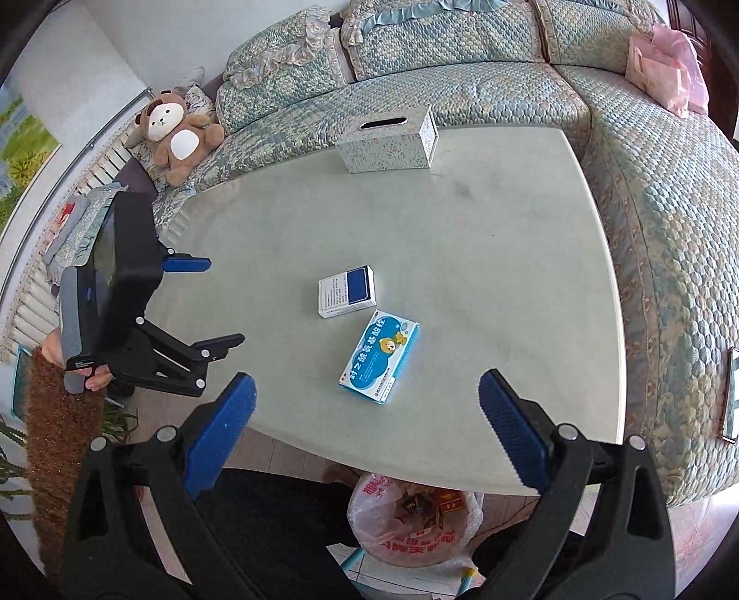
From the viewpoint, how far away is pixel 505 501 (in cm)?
54.0

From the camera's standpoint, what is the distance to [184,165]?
138.7 cm

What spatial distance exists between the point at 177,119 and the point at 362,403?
1976 millimetres

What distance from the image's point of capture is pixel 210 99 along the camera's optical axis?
148.6 cm

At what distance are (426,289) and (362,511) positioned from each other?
1.580ft

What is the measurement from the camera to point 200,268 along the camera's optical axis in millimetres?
262

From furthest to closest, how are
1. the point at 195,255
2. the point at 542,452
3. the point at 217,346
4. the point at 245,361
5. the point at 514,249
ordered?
the point at 195,255
the point at 245,361
the point at 514,249
the point at 217,346
the point at 542,452

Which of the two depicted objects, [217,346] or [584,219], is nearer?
[217,346]

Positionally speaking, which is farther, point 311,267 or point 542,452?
point 311,267

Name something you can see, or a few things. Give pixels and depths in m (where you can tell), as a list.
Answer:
- quilted sofa (462,87): 0.775 m
- teddy bear (172,133): 1.270 m
- light-blue cartoon box (379,355): 0.353 m
- patterned tissue box (392,144): 0.495 m
- pink bag (664,78)

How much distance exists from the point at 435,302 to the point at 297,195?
1.474 feet

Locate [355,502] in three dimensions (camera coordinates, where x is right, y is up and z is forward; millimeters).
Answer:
(-29, -426, 471)

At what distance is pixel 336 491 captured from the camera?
22.44 inches

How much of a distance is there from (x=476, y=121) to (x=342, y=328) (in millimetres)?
759

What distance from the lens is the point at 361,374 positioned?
1.141 feet

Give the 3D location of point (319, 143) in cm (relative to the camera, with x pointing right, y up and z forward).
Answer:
(-18.8, 56.5, 93.4)

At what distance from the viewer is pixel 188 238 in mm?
798

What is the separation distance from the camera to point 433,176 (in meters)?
0.504
